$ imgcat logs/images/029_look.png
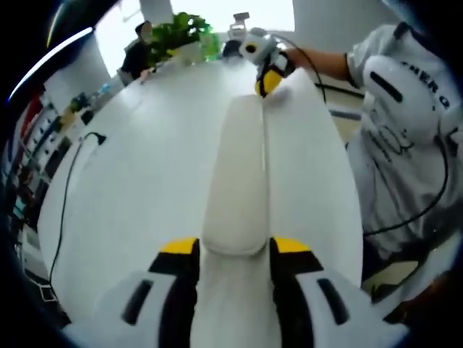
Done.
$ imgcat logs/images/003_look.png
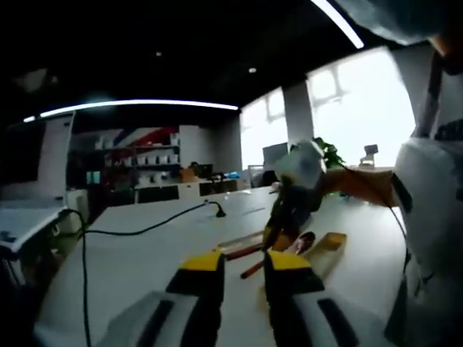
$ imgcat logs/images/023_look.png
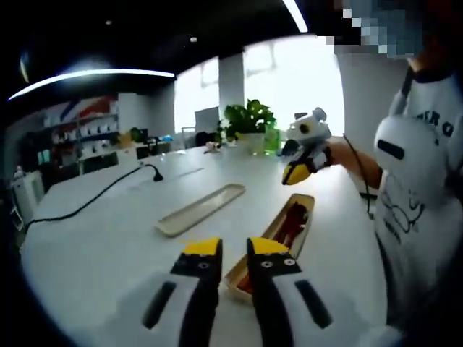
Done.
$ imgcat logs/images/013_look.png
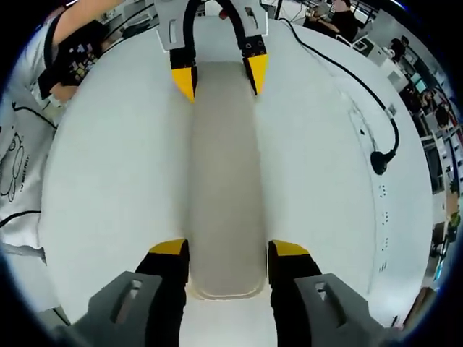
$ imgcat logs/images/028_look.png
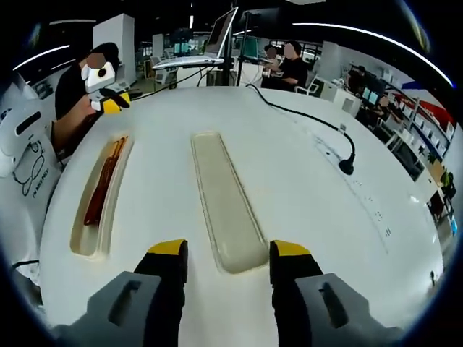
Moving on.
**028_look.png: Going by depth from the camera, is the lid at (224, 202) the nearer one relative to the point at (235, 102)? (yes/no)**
yes

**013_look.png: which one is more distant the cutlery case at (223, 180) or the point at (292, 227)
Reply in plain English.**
Of the pair the cutlery case at (223, 180) and the point at (292, 227), the one farther out is the point at (292, 227).

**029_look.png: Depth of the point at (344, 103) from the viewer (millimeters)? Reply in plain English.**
In camera coordinates, the point at (344, 103) has a depth of 1530mm.

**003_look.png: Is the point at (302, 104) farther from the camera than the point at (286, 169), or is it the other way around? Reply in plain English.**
Comparing the point at (302, 104) with the point at (286, 169), the object at greater depth is the point at (302, 104).

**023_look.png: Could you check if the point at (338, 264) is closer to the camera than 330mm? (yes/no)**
yes

